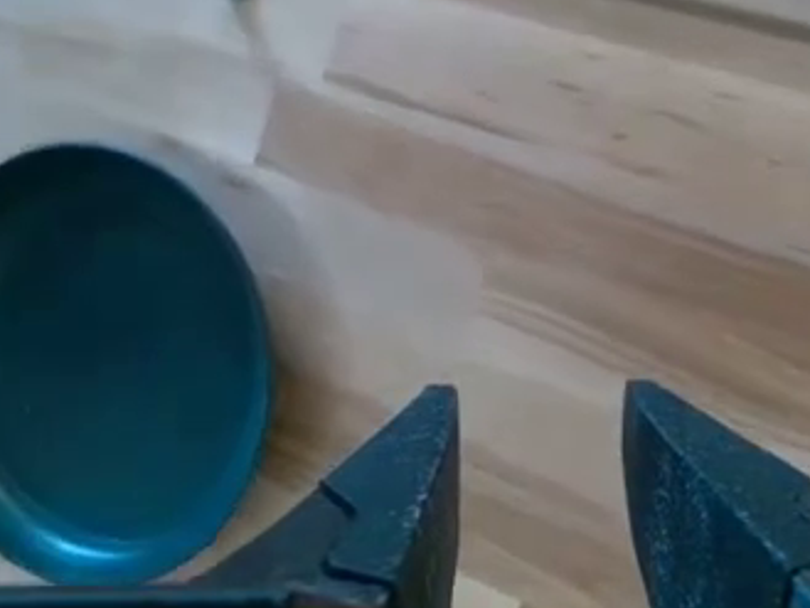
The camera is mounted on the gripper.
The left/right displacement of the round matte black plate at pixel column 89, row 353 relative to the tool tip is 19.2 cm left.
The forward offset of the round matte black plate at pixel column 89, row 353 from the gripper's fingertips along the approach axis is 24.6 cm.
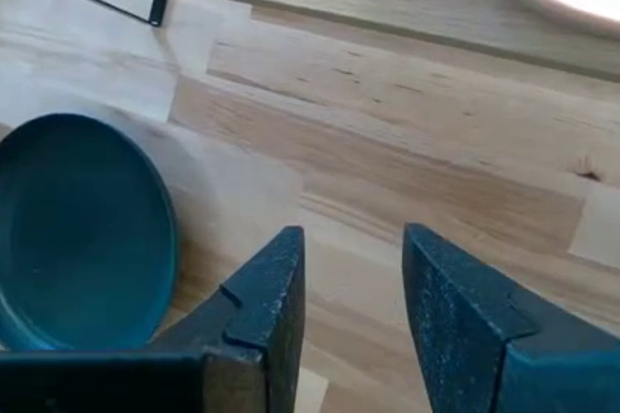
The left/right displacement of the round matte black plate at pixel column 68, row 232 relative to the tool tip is 20.5 cm left.
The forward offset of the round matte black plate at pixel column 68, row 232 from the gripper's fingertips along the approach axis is 25.1 cm.
